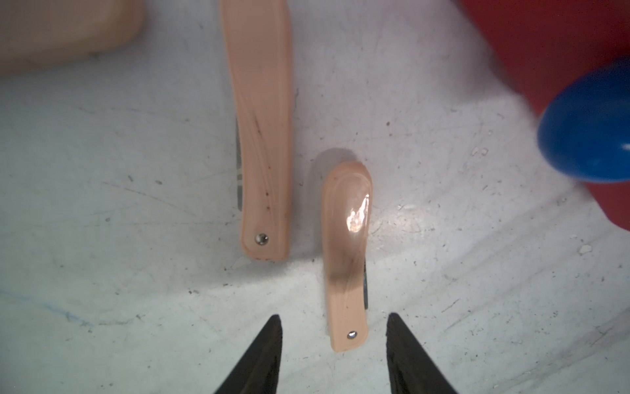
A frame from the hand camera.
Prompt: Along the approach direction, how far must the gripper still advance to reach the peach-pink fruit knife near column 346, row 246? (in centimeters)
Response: 1.8cm

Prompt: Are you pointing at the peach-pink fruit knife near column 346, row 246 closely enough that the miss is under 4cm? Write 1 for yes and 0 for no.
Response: 1

